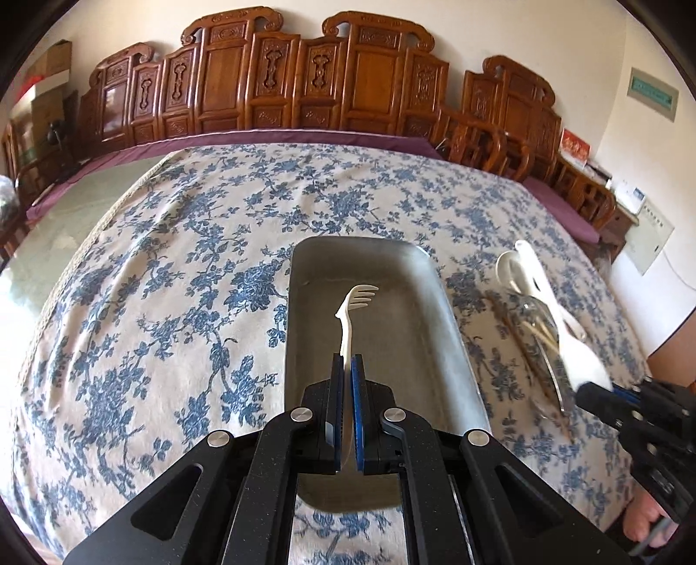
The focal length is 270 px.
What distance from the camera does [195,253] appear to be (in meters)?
0.278

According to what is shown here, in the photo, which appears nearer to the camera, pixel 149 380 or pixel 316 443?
pixel 316 443

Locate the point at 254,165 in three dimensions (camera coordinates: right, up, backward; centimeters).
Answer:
(-18.0, 25.2, -45.1)

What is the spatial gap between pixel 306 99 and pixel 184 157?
2.526 ft

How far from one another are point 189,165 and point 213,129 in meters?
0.826

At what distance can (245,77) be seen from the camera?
85.4cm

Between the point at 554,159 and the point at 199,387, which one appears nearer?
the point at 199,387

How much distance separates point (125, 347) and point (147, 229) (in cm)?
19.3

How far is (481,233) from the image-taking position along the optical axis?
38.7 centimetres

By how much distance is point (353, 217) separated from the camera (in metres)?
0.355

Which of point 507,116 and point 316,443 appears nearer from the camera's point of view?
point 316,443

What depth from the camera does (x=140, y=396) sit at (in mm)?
163

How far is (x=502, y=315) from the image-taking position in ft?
0.901

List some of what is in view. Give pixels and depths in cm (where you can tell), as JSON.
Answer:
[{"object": "white plastic fork", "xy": [346, 323]}, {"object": "white spoon", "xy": [561, 322]}, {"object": "grey metal tray", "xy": [429, 300], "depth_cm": 23.3}, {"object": "blue-flowered tablecloth", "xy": [174, 283], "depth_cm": 24.6}]

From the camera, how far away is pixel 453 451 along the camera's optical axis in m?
0.068

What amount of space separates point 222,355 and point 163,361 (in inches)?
2.27

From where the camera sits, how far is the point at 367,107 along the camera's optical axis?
1.004 meters

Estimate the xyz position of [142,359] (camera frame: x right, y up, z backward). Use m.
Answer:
(-0.186, -0.058, -0.184)
